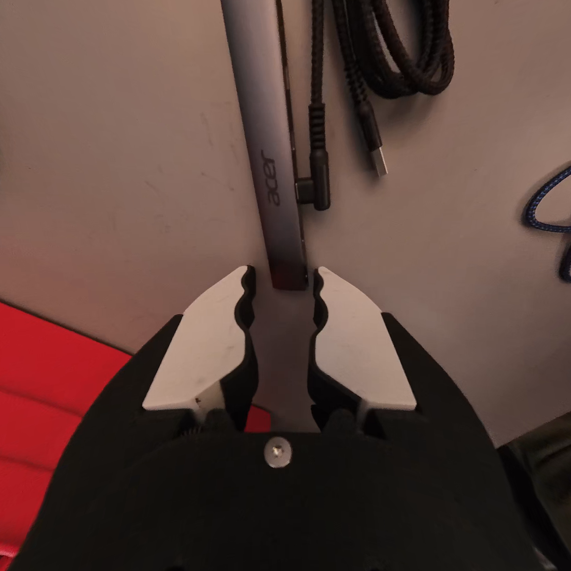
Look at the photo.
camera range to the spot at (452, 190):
12.4cm
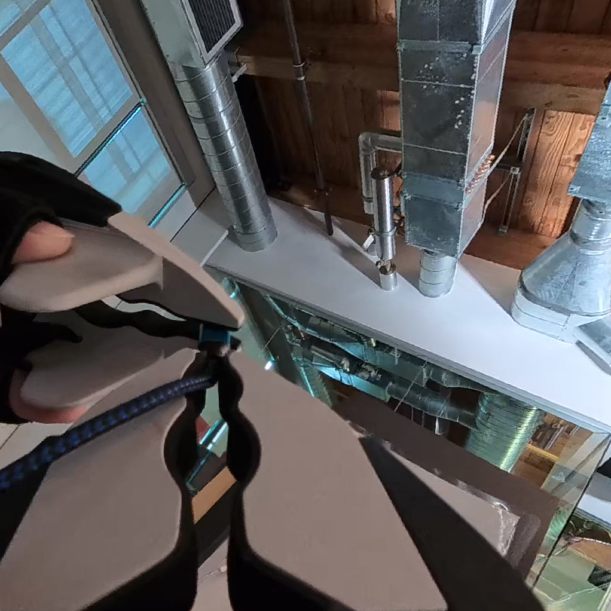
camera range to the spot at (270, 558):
6.6cm
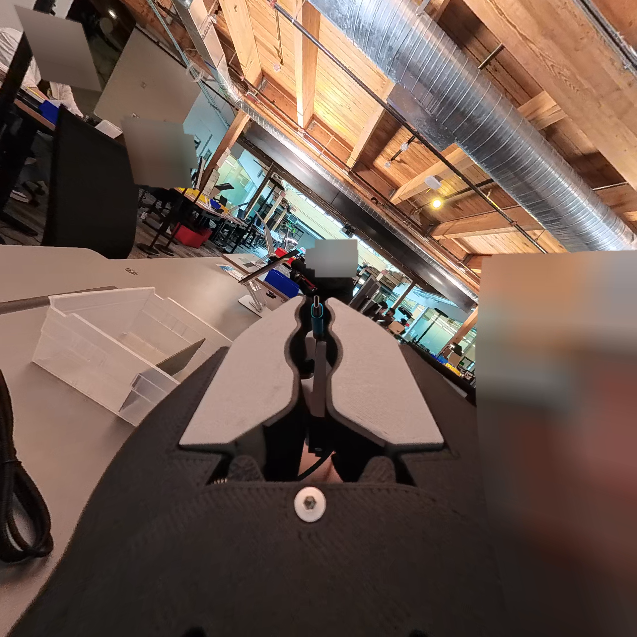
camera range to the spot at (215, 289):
122.8cm
